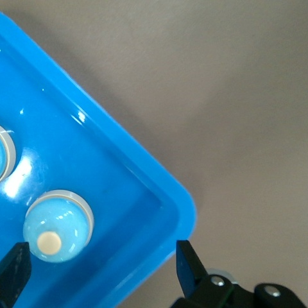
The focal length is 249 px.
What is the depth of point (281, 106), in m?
0.228
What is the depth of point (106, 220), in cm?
24.4
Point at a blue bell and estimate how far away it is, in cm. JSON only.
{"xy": [57, 228], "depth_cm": 20.3}
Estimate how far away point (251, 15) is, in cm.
21.6
